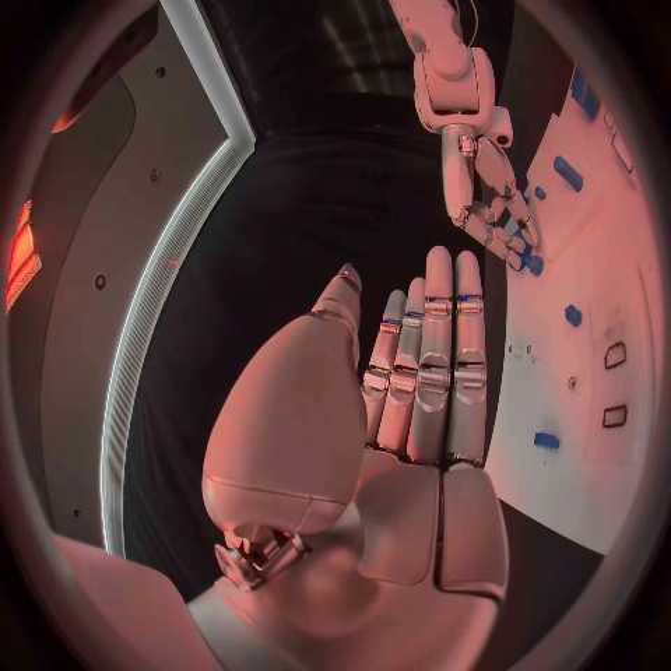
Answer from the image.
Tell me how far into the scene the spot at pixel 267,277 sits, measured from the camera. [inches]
That's 28.1 in.
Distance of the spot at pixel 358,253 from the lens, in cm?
I'd estimate 65.9 cm.
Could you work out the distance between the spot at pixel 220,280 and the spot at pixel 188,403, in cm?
roughly 47.0 cm
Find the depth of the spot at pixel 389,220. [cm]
Depth: 66.7 cm.
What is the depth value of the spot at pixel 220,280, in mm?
It's roughly 776 mm from the lens.
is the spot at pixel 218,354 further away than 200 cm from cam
no
